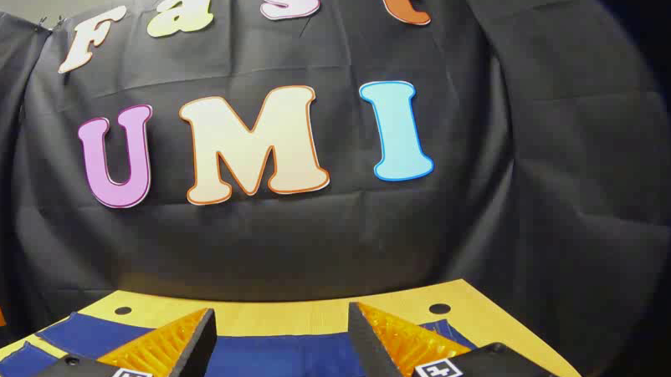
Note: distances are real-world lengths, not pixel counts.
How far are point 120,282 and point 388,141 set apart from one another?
105.0 cm

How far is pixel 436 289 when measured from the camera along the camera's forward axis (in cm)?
71.9

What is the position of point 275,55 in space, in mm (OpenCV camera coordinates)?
(-170, -490, 767)

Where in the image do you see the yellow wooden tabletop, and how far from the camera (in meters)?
(279, 315), 0.633 meters

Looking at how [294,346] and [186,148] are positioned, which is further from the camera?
[186,148]

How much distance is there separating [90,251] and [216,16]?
1.058m

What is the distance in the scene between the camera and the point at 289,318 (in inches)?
24.37

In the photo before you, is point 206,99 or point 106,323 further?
point 206,99

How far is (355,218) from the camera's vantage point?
2.603 ft

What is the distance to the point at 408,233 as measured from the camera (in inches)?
32.48

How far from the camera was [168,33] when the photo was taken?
26.24 inches

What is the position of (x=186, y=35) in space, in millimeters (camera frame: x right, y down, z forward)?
(-467, -607, 683)

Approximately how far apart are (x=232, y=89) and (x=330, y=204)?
49.4cm

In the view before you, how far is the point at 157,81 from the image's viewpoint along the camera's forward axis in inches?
26.41

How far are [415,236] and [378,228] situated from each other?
0.134 meters

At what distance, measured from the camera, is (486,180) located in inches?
33.48

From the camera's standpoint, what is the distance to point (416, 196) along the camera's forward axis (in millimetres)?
824
